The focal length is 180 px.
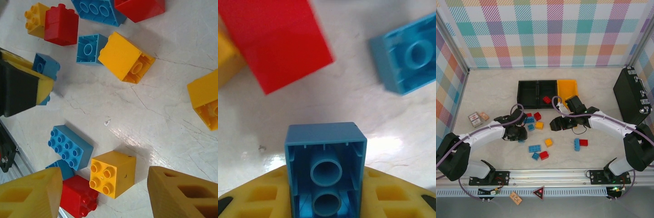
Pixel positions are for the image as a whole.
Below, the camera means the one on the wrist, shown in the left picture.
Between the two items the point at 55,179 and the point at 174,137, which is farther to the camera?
the point at 174,137

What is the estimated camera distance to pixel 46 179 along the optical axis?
74 millimetres

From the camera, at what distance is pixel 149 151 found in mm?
186

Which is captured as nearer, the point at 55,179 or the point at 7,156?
the point at 55,179

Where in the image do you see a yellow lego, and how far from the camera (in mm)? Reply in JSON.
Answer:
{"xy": [113, 175], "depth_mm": 166}

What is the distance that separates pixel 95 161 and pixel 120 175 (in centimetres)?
2.8

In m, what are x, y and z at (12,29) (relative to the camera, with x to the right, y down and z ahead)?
(-0.195, -0.160, 0.350)

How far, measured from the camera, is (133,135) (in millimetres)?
196

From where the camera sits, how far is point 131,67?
16.1 centimetres

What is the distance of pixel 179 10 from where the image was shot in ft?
0.544

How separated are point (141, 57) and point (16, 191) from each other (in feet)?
0.460

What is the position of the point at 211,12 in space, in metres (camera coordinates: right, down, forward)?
(0.085, -0.081, 0.151)

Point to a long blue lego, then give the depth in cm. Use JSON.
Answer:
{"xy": [71, 146], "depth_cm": 22.6}

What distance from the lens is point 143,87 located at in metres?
0.188

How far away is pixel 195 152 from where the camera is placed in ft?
0.526

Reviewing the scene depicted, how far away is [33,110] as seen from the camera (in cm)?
31.3

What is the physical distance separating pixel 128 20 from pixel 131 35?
18mm

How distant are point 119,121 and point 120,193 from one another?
75mm

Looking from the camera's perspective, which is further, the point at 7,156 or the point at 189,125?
the point at 7,156
